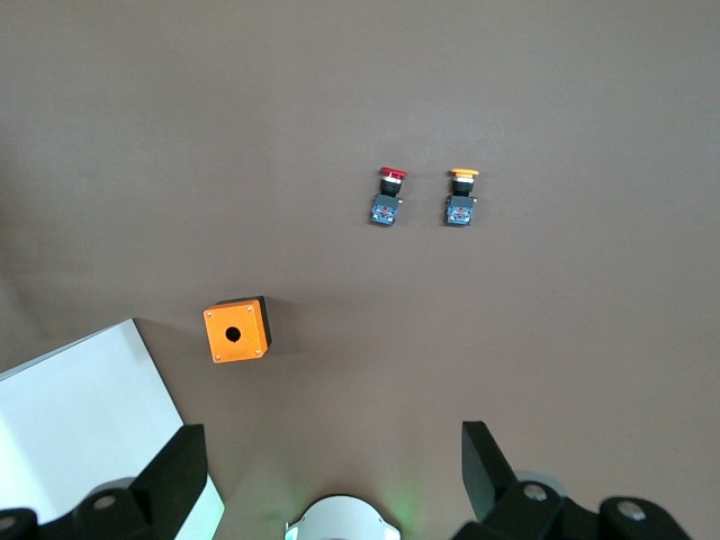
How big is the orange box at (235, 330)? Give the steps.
Actual size ~ 8.4 cm
Endpoints: (208, 335), (268, 325)
Size in pixels = sqrt((268 - 208)**2 + (335 - 325)**2) = 61 px
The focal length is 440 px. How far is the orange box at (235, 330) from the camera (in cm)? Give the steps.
Distance = focal length * actual size / size in pixels = 440 * 8.4 / 61 = 60.6 cm
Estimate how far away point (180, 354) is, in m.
0.679
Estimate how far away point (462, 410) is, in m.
0.681
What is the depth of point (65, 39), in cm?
61.4
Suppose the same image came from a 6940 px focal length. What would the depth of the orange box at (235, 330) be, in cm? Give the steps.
Distance = focal length * actual size / size in pixels = 6940 * 8.4 / 61 = 955.7 cm
